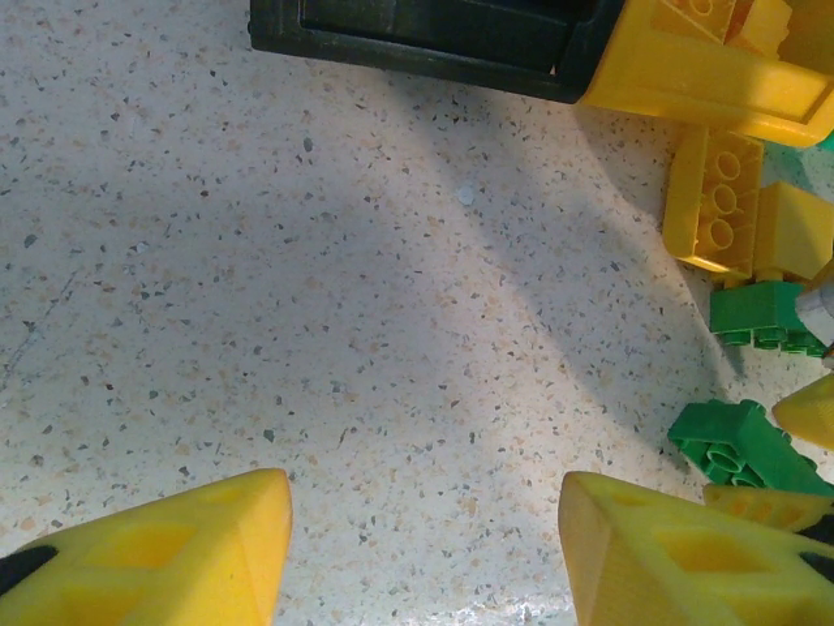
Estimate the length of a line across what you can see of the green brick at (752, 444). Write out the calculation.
Actual span ≈ 3.2 cm
Edges: (748, 486), (757, 403)
Span in the image = √((757 - 748)² + (486 - 403)²) = 83 px
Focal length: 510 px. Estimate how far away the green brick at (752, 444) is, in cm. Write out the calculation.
Depth = focal length × actual span / span in the image = 510 × 3.2 / 83 = 19.7 cm
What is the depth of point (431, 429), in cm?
18.6
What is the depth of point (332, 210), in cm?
18.7
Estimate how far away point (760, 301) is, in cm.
20.7
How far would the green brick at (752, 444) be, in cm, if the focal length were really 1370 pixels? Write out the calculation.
Depth = focal length × actual span / span in the image = 1370 × 3.2 / 83 = 52.8 cm
